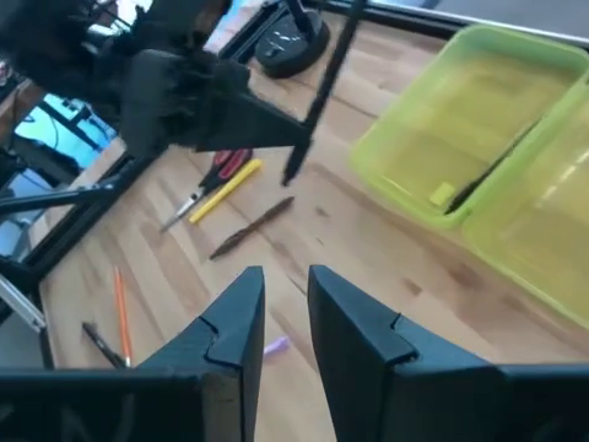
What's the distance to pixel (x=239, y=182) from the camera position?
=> 0.581 meters
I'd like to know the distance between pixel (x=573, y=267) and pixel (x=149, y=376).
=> 0.398 meters
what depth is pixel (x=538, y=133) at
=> 0.404 meters
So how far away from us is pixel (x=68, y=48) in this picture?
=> 0.238 meters
